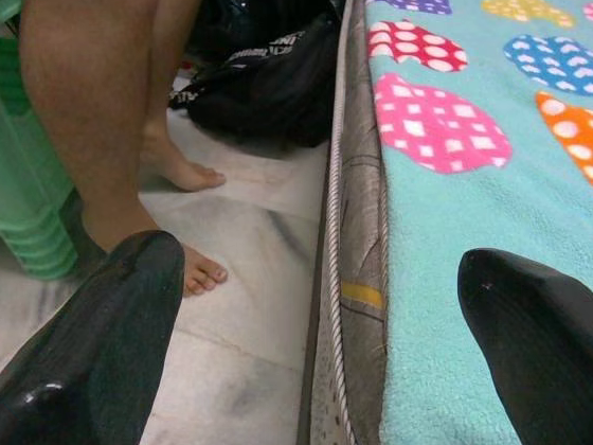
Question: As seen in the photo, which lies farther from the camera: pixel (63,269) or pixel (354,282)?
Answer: Pixel (63,269).

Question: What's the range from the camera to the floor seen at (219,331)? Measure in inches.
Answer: 27.5 in.

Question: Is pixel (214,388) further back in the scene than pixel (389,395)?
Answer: Yes.

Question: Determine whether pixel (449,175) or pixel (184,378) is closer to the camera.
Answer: Pixel (449,175).

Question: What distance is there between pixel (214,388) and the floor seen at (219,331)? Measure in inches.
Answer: 3.7 in.

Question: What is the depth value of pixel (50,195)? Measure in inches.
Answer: 26.6 in.

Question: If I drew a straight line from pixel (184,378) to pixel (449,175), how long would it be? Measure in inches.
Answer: 20.0 in.

